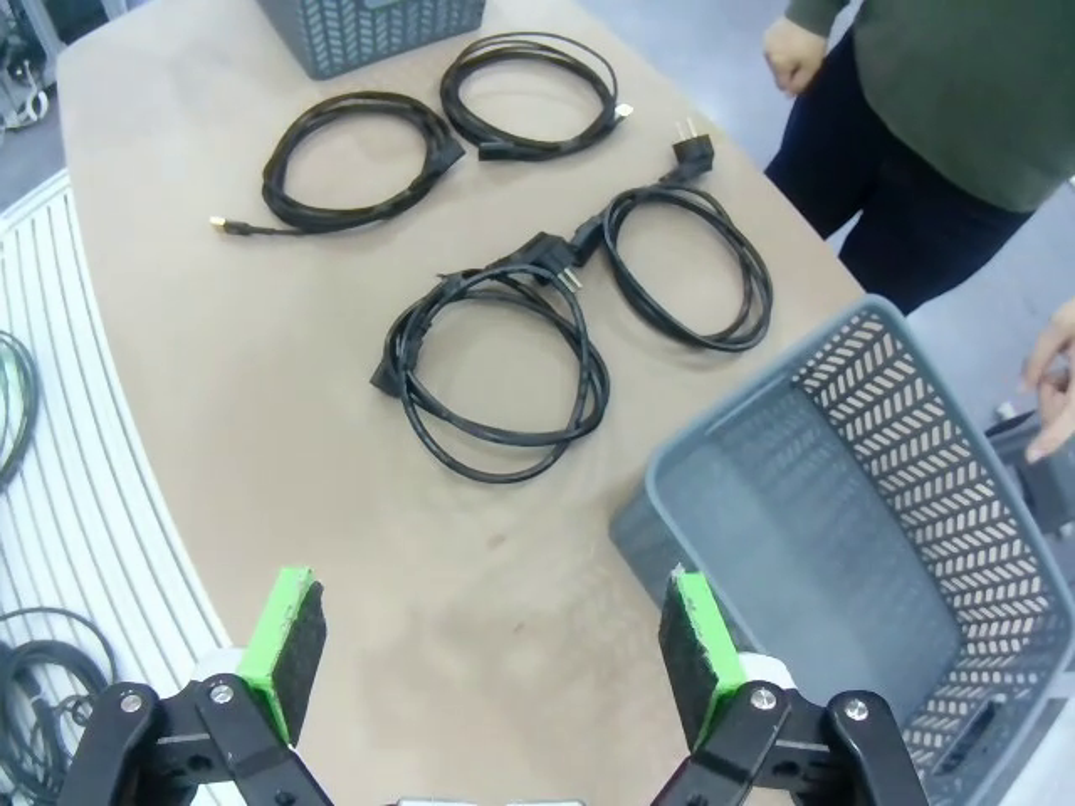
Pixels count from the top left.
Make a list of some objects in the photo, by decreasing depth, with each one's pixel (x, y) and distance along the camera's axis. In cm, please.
coiled black cable: [492, 143], 50.2 cm
coiled black cable: [749, 326], 48.2 cm
coiled black cable: [444, 150], 47.8 cm
coiled black cable: [536, 289], 46.6 cm
gray plastic basket: [849, 524], 42.7 cm

